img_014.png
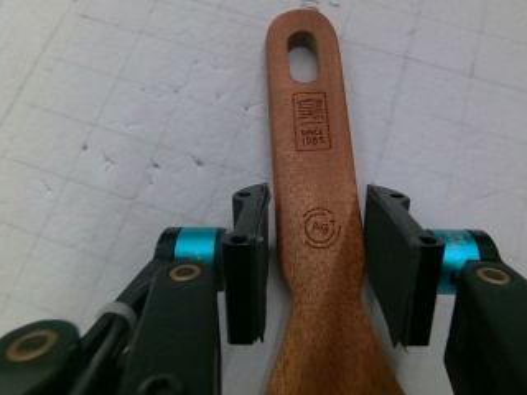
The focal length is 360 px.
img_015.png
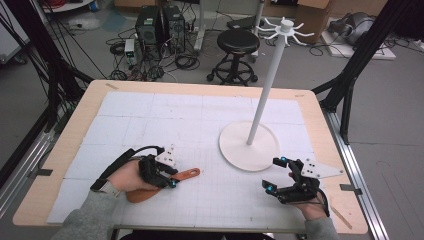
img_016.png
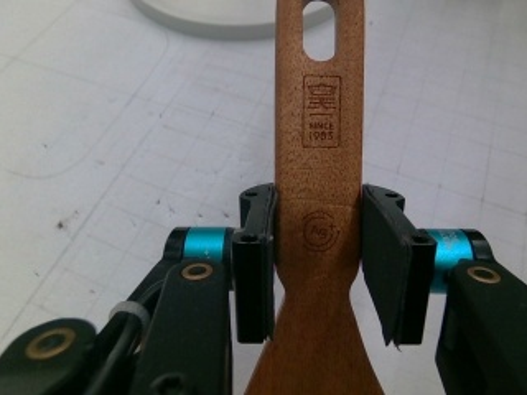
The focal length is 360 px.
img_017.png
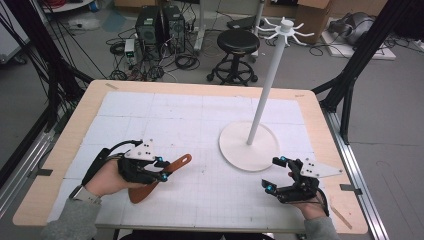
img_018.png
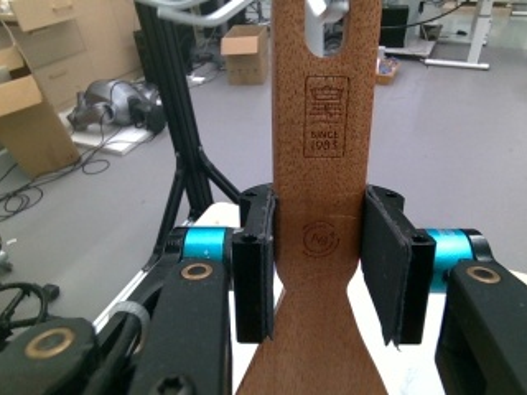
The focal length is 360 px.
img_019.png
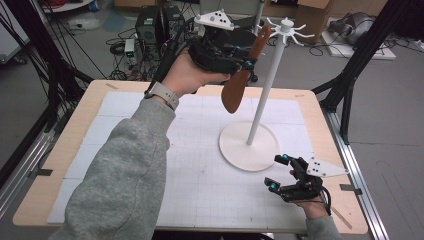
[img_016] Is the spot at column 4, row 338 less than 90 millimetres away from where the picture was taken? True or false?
False
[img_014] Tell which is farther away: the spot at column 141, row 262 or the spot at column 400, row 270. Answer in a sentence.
Comparing the spot at column 141, row 262 with the spot at column 400, row 270, the object at greater depth is the spot at column 141, row 262.
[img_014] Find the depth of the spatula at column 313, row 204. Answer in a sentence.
The distance from the camera to the spatula at column 313, row 204 comes out to 95 millimetres.
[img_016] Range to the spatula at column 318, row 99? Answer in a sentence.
Along the camera's viewing axis, the spatula at column 318, row 99 is 93 millimetres out.
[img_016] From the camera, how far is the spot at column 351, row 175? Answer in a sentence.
From where the picture was taken, the spot at column 351, row 175 is about 89 millimetres away.
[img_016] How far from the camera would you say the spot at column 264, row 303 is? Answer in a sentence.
The spot at column 264, row 303 is at a depth of 75 millimetres.
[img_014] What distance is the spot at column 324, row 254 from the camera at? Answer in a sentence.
The range from the camera to the spot at column 324, row 254 is 91 millimetres.
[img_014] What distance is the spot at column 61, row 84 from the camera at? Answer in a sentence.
The range from the camera to the spot at column 61, row 84 is 129 millimetres.
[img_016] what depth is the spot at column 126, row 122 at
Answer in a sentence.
The spot at column 126, row 122 sits 230 millimetres from the camera.
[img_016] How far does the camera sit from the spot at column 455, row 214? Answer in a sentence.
The spot at column 455, row 214 appears at a camera distance of 188 millimetres.
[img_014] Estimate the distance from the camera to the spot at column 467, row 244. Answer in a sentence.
The z-distance from the camera to the spot at column 467, row 244 is 73 millimetres.
